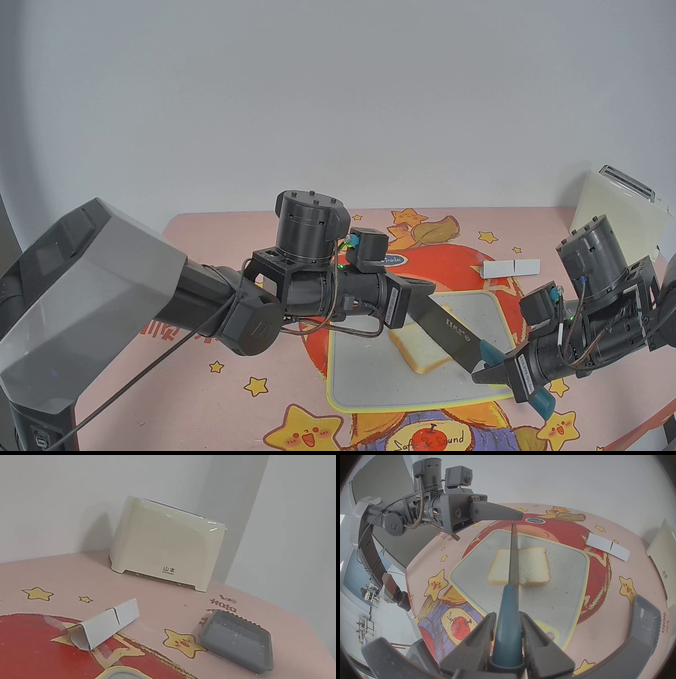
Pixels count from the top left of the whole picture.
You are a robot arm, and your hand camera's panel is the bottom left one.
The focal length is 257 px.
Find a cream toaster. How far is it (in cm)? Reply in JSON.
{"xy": [166, 544], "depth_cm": 52.5}
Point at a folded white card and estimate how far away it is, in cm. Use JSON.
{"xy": [103, 626], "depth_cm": 27.1}
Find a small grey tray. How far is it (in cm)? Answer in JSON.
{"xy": [236, 641], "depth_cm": 35.8}
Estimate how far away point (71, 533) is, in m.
0.54
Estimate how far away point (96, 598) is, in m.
0.38
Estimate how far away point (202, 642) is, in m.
0.32
